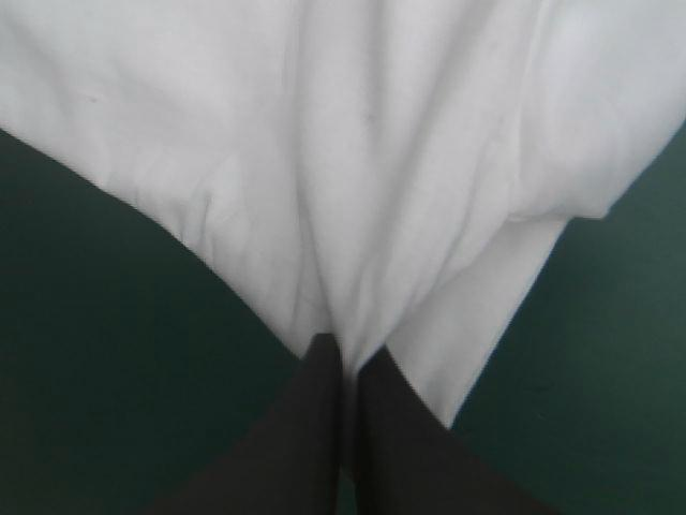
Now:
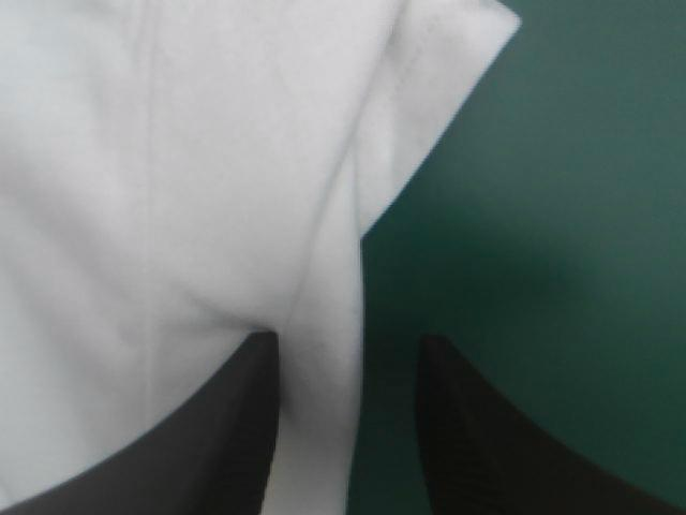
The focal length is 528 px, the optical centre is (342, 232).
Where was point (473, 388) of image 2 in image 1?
on the gripper
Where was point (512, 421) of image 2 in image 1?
on the gripper
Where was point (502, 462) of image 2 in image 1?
on the gripper
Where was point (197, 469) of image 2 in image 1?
on the gripper
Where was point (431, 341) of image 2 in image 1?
on the gripper
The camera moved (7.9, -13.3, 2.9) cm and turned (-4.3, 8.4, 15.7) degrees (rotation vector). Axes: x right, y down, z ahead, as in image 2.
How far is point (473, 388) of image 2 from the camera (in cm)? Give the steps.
Same point in image 1: it moves with the camera, so can't triangulate
Estimated depth ≈ 9.3 cm
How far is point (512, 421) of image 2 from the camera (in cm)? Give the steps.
Same point in image 1: it moves with the camera, so can't triangulate
Estimated depth ≈ 8.4 cm
